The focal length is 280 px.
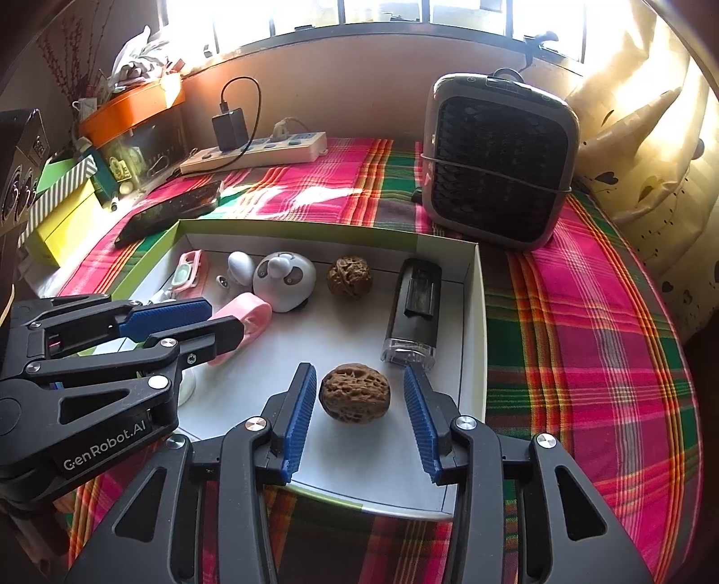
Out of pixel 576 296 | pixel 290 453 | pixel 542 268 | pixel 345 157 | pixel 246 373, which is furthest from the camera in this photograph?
pixel 345 157

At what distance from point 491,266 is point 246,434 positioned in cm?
19.4

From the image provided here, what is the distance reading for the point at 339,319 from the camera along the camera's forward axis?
166mm

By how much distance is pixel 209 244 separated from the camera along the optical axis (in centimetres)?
21.3

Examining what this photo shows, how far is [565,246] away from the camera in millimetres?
211

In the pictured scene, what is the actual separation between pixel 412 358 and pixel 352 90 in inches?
18.24

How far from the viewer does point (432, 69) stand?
314mm

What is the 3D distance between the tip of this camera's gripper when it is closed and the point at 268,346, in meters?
0.061

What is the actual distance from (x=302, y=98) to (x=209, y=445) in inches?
21.25

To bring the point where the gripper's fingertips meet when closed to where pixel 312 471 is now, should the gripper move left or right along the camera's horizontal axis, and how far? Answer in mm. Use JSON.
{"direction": "left", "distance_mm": 22}

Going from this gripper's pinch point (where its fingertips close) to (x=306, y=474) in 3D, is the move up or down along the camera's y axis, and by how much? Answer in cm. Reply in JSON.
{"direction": "down", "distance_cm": 4.5}

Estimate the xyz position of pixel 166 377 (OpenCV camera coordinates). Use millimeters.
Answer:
(-64, 25, 74)

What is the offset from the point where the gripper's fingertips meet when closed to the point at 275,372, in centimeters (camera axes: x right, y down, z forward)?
(-4.7, 0.3, 1.6)

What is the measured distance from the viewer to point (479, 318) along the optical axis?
124 mm

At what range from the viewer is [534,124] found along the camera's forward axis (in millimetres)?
125

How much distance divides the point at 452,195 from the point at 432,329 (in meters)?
0.113

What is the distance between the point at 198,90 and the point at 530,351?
720mm

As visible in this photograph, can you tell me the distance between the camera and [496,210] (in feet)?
0.586

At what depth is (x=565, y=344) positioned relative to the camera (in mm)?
144

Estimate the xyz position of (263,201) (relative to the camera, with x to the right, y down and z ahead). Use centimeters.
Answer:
(-10.1, -10.6, 27.0)

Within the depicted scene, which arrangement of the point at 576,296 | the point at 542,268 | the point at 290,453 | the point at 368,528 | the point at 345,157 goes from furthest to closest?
the point at 345,157 > the point at 542,268 > the point at 576,296 > the point at 368,528 > the point at 290,453

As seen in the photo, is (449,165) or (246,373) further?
(449,165)

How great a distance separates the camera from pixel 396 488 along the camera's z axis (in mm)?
104

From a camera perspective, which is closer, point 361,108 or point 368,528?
point 368,528

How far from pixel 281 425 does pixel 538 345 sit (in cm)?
15.5

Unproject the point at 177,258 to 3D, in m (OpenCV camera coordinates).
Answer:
(-0.160, -0.038, 0.206)

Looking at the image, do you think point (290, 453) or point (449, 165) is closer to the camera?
point (290, 453)
